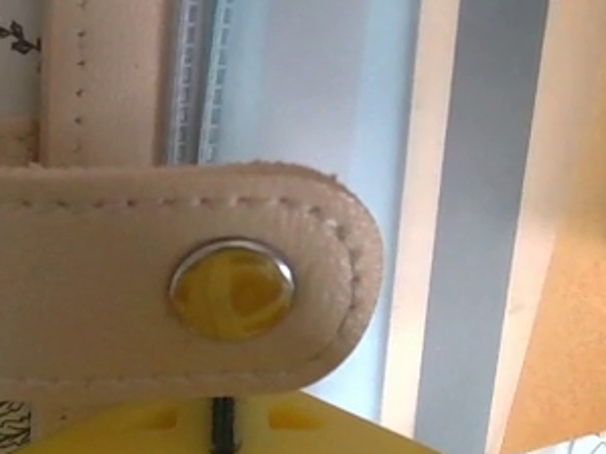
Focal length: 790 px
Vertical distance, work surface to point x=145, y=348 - 2.7 cm
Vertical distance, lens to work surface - 7.9 cm
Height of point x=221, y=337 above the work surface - 3.0 cm
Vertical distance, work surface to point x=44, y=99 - 0.0 cm
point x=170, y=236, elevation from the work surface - 2.9 cm
